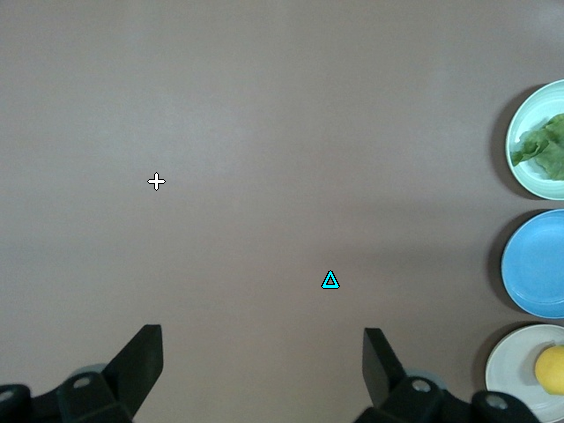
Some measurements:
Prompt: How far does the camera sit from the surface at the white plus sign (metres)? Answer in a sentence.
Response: The depth is 0.604 m.

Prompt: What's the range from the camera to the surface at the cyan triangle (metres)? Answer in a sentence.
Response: The camera is 0.620 m from the surface at the cyan triangle.

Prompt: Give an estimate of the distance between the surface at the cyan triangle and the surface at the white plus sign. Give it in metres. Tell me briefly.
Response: Roughly 0.359 m in a straight line.

